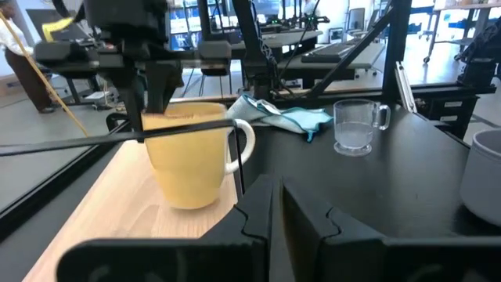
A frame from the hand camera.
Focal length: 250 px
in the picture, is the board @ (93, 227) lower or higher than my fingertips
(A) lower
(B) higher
(A) lower
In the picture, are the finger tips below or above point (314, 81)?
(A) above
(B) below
(B) below
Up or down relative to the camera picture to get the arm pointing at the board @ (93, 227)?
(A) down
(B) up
(A) down
